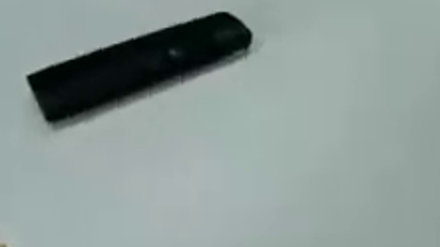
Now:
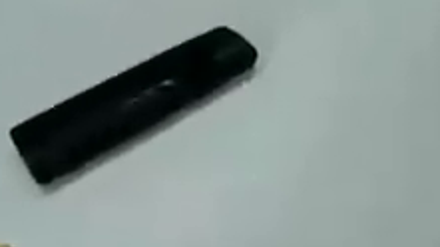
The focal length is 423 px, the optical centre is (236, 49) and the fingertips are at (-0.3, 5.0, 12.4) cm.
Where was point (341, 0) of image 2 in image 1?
[337, 4]
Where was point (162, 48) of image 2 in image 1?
[168, 25]
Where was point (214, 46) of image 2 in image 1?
[214, 28]
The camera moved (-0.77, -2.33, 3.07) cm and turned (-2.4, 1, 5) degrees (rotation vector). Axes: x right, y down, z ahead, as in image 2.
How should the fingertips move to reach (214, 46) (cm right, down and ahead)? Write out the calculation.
Match in image 1: (214, 28)
Lens distortion: small
Without the rotation = (214, 28) rotated by (2.4, -1, -5) degrees = (204, 13)
Parallax in y = 13 - 46 = -33 px
Pixels from centre = 13 - 49 = -36 px
Depth = (focal length * move down - pixels from centre * move ahead) / parallax = (423 * (-2.33) - (-36) * 3.07) / (-33) = (-985.59 - (-110.52)) / (-33) = -875.07 / (-33) = 26.5 cm
Right of the camera = (x - centre x) * depth / focal length = (214 - 236) * 26.5 / 423 = -1.4 cm
Down from the camera = (y - centre y) * depth / focal length = (46 - 49) * 26.5 / 423 = -0.2 cm
Offset = (right, down, depth) - fingertips = (-1.4, -0.2, 26.5) - (-0.3, 5.0, 12.4) = (-1.1, -5.2, 14.1) cm
Would the fingertips close on that exact spot? no
